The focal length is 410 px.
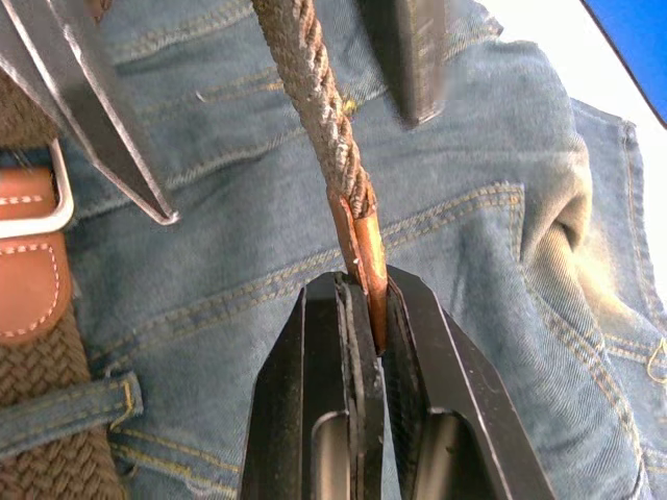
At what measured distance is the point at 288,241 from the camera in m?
0.18

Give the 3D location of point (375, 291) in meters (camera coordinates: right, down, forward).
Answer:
(0.008, 0.009, 0.084)

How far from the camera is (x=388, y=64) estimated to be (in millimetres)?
87

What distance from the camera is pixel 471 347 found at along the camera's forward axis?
69 mm

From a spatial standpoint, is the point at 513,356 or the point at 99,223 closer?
the point at 99,223

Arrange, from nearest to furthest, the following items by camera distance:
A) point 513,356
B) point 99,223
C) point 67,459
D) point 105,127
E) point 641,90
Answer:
1. point 105,127
2. point 67,459
3. point 99,223
4. point 513,356
5. point 641,90

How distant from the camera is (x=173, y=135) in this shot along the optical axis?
0.573 feet

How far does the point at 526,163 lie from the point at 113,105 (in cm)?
18.8

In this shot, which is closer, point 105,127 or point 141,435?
point 105,127

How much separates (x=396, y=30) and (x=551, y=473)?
0.18m

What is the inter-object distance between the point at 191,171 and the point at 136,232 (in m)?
0.03

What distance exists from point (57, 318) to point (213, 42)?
138 millimetres

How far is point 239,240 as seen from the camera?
170mm

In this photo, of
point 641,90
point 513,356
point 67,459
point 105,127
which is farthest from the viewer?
point 641,90

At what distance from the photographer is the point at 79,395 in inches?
4.99

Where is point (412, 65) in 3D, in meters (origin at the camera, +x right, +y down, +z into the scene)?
(0.016, -0.037, 0.083)

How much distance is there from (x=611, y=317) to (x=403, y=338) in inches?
8.94

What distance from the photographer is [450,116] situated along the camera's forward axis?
203 mm

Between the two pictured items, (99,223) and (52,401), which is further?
(99,223)

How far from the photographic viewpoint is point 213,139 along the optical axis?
178 millimetres

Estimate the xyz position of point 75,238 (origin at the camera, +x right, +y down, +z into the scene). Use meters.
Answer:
(-0.091, -0.003, 0.143)

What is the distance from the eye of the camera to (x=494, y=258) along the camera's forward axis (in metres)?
0.19

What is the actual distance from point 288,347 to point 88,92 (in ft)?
0.18
